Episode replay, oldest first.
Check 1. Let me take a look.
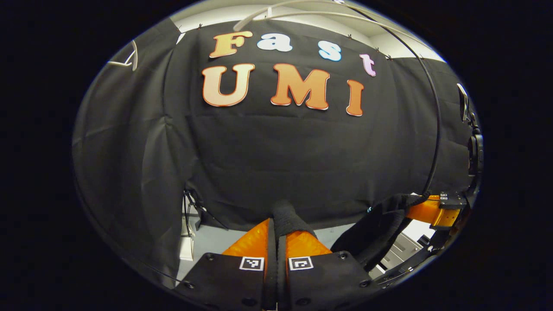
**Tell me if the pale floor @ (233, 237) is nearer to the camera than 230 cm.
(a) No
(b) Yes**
(b) Yes

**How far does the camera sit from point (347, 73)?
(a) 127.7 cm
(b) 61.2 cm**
(b) 61.2 cm

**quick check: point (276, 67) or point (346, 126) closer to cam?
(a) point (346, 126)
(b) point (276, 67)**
(b) point (276, 67)

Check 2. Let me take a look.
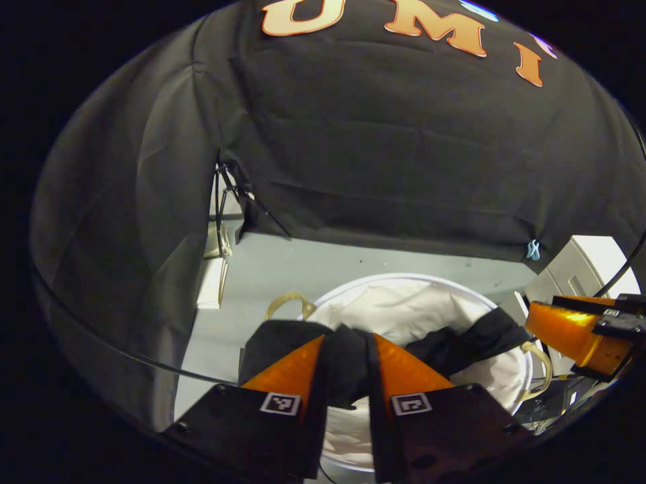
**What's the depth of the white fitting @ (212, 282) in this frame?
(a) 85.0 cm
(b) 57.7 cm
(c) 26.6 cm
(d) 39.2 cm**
(a) 85.0 cm

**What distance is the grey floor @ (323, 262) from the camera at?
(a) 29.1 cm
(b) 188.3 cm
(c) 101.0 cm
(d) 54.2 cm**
(c) 101.0 cm

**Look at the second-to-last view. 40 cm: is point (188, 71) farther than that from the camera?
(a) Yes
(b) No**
(a) Yes

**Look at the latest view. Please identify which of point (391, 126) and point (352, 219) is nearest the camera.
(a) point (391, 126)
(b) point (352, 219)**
(a) point (391, 126)

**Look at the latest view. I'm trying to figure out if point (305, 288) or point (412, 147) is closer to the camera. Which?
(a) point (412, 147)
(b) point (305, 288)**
(a) point (412, 147)

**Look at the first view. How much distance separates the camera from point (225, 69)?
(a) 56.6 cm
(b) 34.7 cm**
(a) 56.6 cm

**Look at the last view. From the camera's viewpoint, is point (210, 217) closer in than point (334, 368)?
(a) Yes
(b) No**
(b) No

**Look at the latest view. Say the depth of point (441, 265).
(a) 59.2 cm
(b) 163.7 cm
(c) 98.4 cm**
(c) 98.4 cm

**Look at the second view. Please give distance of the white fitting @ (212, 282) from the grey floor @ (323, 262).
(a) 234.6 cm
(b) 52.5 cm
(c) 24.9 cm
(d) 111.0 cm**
(b) 52.5 cm

